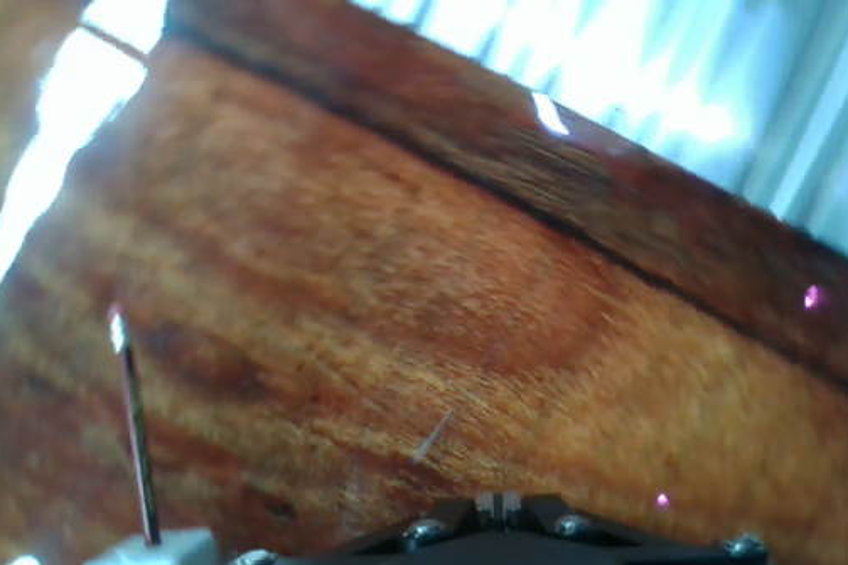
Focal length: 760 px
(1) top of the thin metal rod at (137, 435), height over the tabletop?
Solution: 5.4cm
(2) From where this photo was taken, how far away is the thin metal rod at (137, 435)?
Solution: 40.5cm
